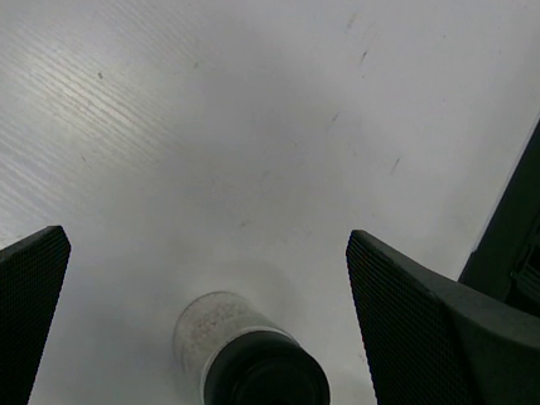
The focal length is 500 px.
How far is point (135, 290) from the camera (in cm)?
33.0
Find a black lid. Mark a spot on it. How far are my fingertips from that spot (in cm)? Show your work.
Where the fingertips would meet: at (204, 237), depth ≈ 14.9 cm
Black lid: at (266, 390), depth ≈ 23.9 cm
Ahead = object depth − fingertip depth = 23.9 − 14.9 = 9.0 cm
Right of the fingertips ≈ 2.7 cm
Down from the fingertips ≈ 8.5 cm
Distance = √(ahead² + right² + down²) = √(9.0² + 2.7² + 8.5²) = 12.7 cm
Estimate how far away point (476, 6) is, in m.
0.40
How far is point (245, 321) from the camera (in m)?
0.28
